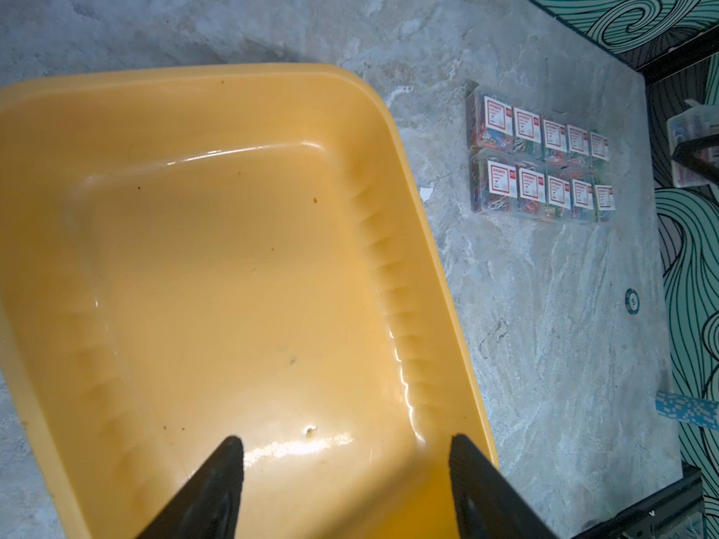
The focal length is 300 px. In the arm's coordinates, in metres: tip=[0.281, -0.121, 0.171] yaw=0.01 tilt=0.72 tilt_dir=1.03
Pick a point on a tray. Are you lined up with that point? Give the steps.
Tray: pixel (187, 218)
Where the gripper would land if it went straight down: (260, 368)
Offset right in the image ≈ -0.058 m
Offset up in the image ≈ 0.109 m
Image right, in the arm's axes = (cos(yaw), sin(yaw)) = (cos(0.01), sin(0.01)) = (1.000, 0.010)
Image up, in the arm's axes = (-sin(yaw), cos(yaw)) = (-0.010, 1.000)
Move = offset right × image right + offset up × image up = -0.058 × (1.000, 0.010) + 0.109 × (-0.010, 1.000) = (-0.059, 0.108) m
Goal = tip + move = (0.281, -0.121) + (-0.059, 0.108) = (0.222, -0.013) m
Length of the move = √((-0.059)² + 0.108²) = 0.123 m
Lined up (within 0.02 m)? 0.123 ≥ 0.02, so no
